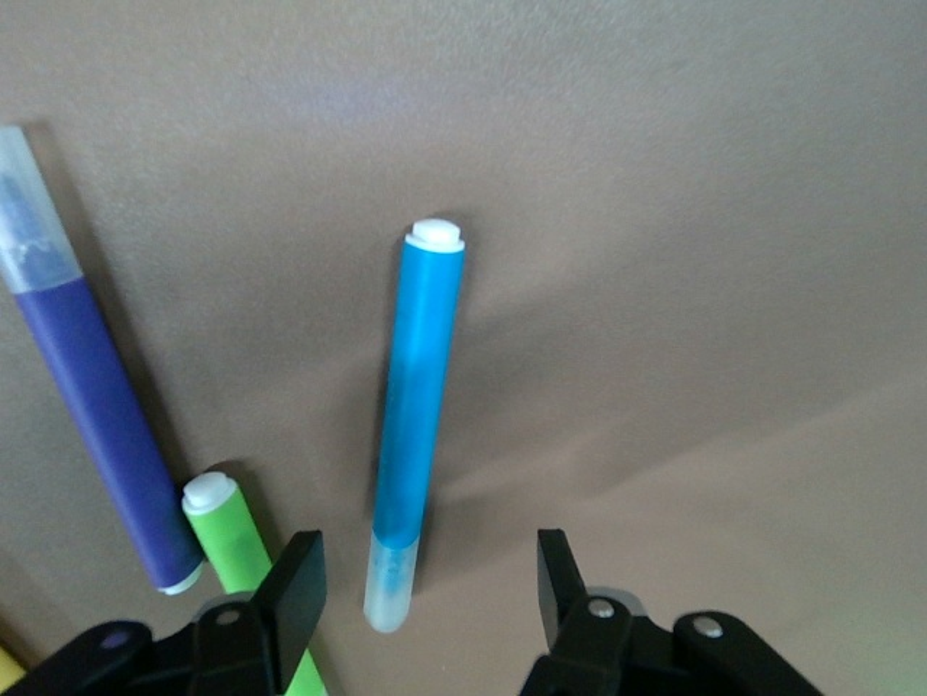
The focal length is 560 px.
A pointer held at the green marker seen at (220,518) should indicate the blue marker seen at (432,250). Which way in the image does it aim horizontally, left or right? right
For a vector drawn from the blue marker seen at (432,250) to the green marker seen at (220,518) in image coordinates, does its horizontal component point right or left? left
